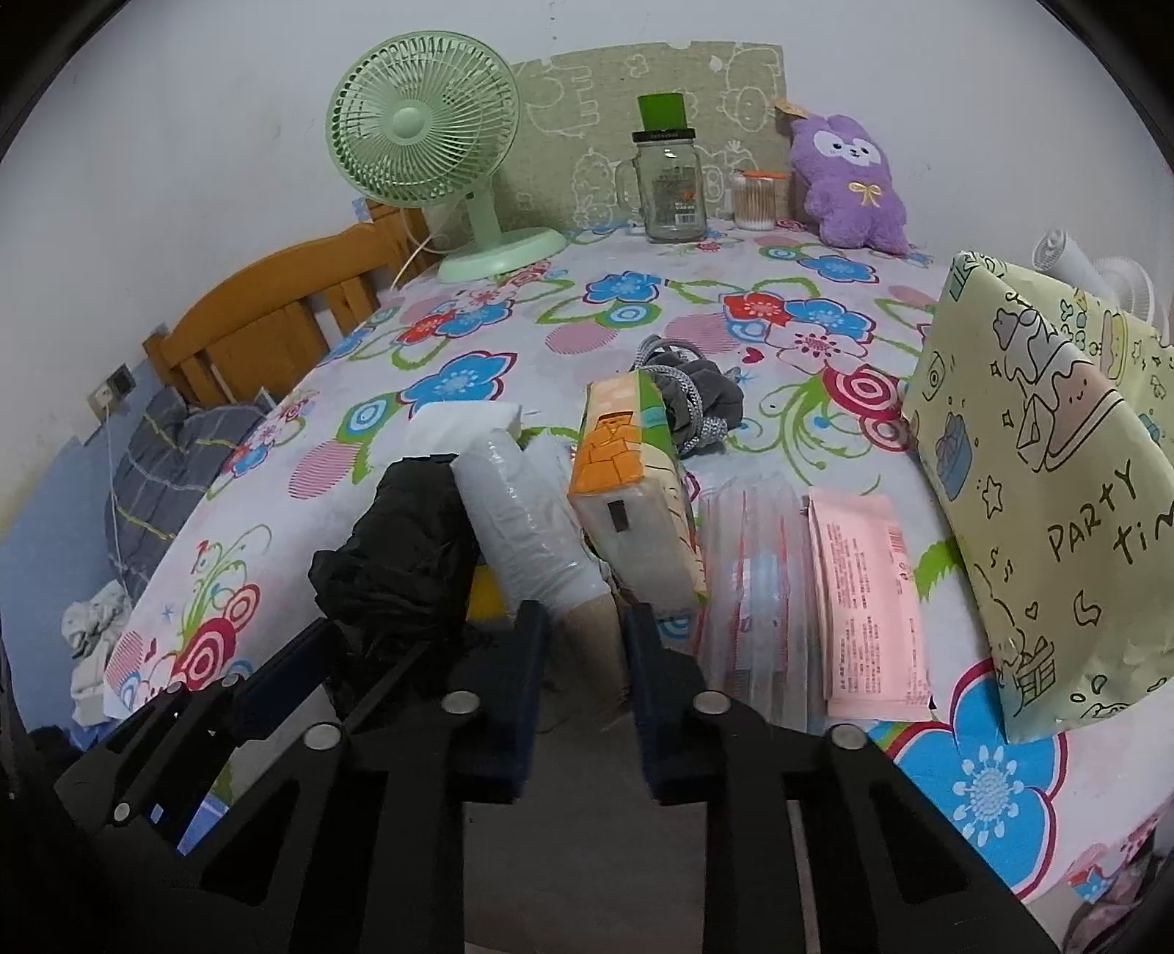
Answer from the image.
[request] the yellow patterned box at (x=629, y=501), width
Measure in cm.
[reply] roughly 2.9 centimeters
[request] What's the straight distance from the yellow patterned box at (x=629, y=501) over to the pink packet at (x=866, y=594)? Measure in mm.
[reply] Straight line: 88 millimeters.
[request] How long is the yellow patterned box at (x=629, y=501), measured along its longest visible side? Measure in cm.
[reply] It's 8.0 centimeters long.
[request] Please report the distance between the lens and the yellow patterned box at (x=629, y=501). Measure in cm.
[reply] It's roughly 11.3 centimeters from the lens.
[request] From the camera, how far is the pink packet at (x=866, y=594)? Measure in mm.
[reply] 126 millimeters, roughly.
